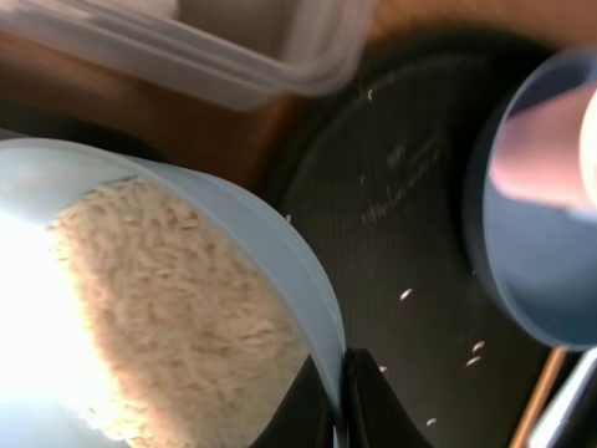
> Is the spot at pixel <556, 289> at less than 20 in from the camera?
Yes
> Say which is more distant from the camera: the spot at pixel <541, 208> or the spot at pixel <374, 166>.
spot at pixel <541, 208>
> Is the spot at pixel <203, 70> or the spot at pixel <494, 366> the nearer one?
spot at pixel <203, 70>
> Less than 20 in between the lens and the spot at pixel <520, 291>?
Yes
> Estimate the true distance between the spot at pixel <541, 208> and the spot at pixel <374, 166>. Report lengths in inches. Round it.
6
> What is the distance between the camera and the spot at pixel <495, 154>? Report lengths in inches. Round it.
10
